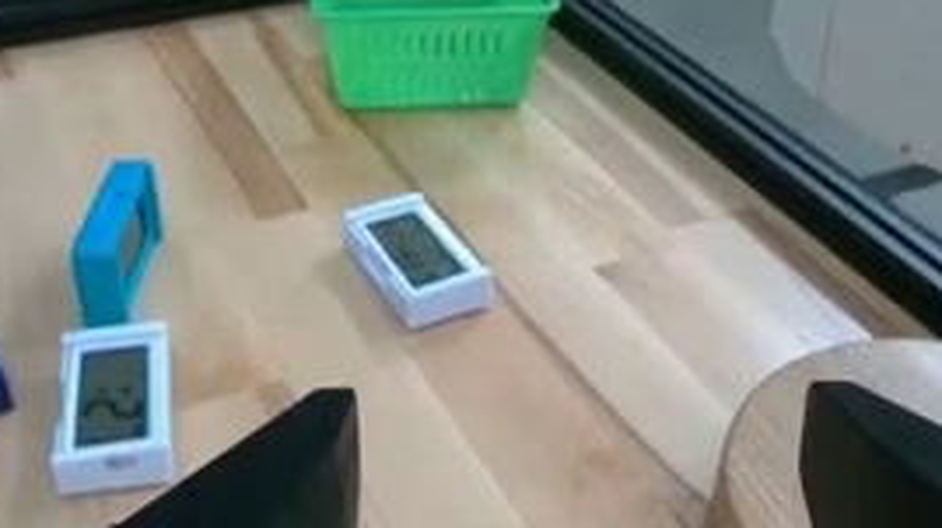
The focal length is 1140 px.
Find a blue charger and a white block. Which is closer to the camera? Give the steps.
Blue charger: pixel (124, 229), depth ≈ 41.4 cm
White block: pixel (131, 459), depth ≈ 34.6 cm
Depths: 34.6 < 41.4
Answer: white block
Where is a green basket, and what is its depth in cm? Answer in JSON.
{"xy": [404, 22], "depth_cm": 52.2}
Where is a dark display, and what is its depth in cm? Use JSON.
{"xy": [113, 368], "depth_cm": 37.6}
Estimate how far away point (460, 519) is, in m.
0.350
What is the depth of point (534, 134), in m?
0.542
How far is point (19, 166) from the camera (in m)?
0.500
